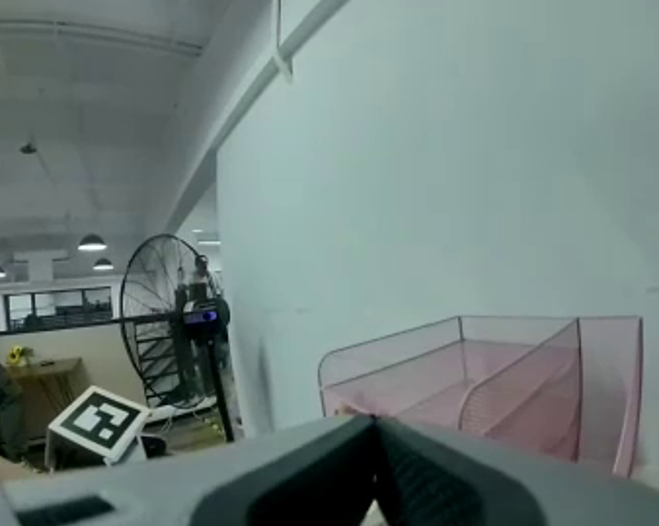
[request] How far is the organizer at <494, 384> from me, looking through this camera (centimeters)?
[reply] 20.2 cm.
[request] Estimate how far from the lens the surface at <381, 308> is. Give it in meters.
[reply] 0.759 m.
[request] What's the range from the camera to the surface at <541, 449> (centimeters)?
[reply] 24.4 cm.
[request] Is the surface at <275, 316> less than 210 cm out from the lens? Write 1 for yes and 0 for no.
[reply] 1
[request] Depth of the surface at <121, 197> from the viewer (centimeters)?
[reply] 453.4 cm.
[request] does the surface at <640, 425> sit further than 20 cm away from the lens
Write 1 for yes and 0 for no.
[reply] 1
